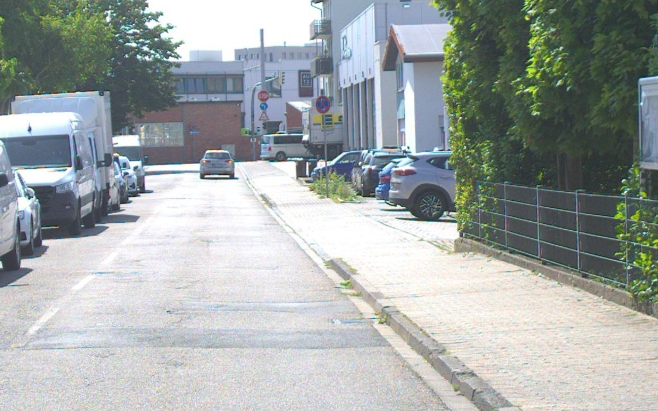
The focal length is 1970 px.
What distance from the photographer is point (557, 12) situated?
70.4 ft

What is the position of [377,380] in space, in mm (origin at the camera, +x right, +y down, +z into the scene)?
(348, 1246, 14164)

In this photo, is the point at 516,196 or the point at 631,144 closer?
the point at 631,144

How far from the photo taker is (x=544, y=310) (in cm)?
1841

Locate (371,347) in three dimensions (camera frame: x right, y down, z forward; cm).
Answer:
(36, 118, 1657)

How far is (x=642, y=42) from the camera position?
62.8ft

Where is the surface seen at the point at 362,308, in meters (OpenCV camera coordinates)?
(0.36, 1.07, 20.68)

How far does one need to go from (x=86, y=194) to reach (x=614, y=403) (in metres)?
28.6

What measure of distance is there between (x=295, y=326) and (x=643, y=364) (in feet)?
18.2

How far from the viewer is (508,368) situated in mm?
14124

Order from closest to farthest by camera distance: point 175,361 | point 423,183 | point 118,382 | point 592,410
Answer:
point 592,410 → point 118,382 → point 175,361 → point 423,183

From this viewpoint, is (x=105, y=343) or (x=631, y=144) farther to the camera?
(x=631, y=144)

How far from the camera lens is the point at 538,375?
1371 cm

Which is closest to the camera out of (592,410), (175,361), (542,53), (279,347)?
(592,410)

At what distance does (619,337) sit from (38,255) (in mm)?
14868

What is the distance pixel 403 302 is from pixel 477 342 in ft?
15.1

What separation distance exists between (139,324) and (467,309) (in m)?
3.19

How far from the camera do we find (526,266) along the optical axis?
80.3 feet

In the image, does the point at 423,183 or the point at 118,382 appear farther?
the point at 423,183

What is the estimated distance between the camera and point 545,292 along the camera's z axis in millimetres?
20706

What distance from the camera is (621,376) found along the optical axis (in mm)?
13381

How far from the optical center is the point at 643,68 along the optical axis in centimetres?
1886

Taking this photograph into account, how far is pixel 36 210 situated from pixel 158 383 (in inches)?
742
